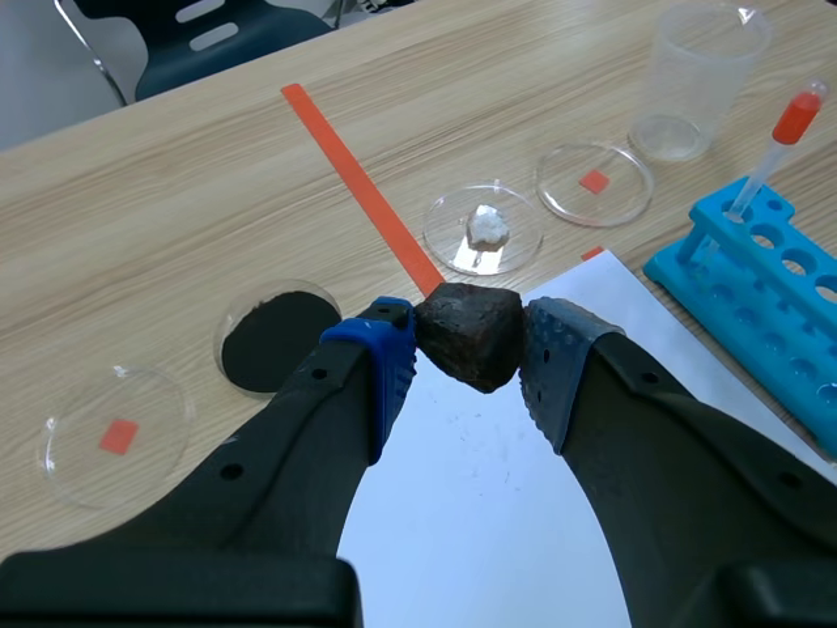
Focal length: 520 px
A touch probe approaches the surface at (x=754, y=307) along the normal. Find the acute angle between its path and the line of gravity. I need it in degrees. 14°
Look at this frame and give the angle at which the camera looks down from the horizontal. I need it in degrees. 58°
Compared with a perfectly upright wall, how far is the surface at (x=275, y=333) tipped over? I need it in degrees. 89°
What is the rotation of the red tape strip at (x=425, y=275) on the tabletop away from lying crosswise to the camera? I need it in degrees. 61°
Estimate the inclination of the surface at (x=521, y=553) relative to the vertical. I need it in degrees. 90°
